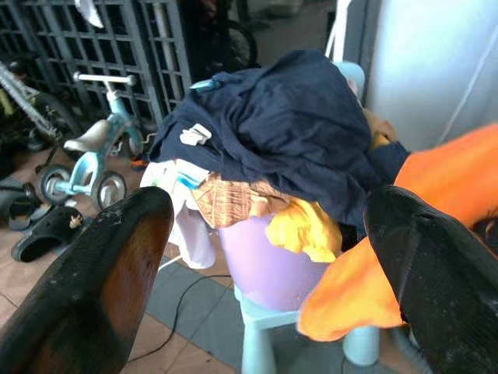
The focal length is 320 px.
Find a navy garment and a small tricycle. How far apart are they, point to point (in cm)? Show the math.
Navy garment: at (285, 121), depth ≈ 39.7 cm
Small tricycle: at (90, 179), depth ≈ 127.5 cm
Difference in the image plane ≈ 70.8 cm
Depth difference = 127.5 − 39.7 = 87.8 cm
Distance = √(difference in the image plane² + depth difference²) = √(70.8² + 87.8²) = 112.8 cm
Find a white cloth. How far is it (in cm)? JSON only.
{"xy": [189, 234], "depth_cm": 50.2}
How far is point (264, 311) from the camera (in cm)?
63.1
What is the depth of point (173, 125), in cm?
44.5
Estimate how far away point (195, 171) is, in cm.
40.7
